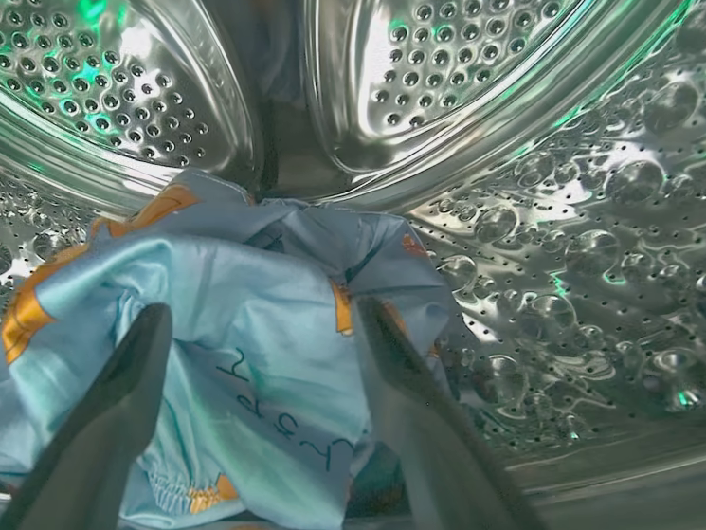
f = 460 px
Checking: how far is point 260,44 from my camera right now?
Roughly 27.2 cm.
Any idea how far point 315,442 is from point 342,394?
Looks like 1.7 cm.
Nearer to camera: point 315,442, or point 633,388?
I'd say point 315,442.
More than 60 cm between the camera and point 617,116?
no
